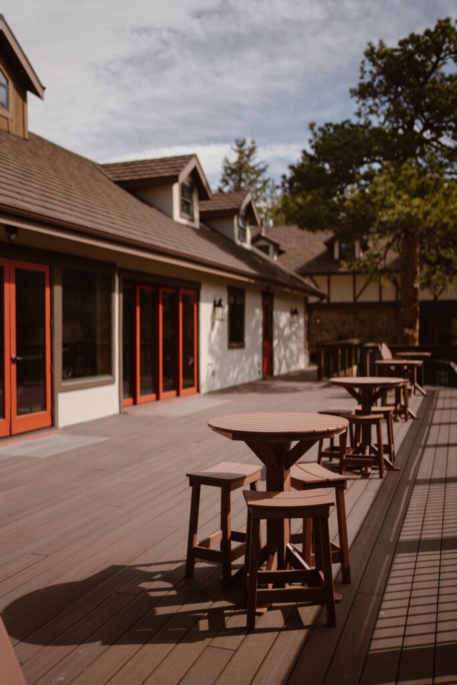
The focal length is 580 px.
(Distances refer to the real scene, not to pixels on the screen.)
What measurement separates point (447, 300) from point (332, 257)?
5194 millimetres

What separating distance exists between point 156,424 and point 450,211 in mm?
8935

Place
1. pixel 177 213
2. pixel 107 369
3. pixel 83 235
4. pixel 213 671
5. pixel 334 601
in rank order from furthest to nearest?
pixel 177 213 > pixel 107 369 > pixel 83 235 > pixel 334 601 > pixel 213 671

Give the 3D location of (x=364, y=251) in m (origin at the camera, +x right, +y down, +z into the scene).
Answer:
(5.77, -3.85, 24.66)

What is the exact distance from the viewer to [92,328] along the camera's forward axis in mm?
9227

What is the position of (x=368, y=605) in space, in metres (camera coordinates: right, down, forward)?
(0.73, 1.38, 3.04)

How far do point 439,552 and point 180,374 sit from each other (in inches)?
338

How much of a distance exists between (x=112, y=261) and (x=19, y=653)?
764 centimetres

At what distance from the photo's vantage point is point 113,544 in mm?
3928

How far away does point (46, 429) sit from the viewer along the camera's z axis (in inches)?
319

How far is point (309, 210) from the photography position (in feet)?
50.6

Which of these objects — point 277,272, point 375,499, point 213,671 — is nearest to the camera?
point 213,671

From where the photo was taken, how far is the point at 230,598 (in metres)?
3.15

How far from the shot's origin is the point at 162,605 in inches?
121

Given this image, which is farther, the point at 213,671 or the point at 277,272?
the point at 277,272

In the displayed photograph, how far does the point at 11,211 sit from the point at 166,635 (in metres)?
5.18

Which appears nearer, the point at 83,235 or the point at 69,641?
the point at 69,641

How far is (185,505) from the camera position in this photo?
481 cm

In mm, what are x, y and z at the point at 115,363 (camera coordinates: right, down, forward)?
(-1907, 356, 9789)

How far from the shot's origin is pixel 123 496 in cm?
508

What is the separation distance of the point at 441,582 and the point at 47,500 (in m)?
3.19

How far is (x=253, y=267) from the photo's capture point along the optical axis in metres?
15.5

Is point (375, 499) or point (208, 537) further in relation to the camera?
point (375, 499)
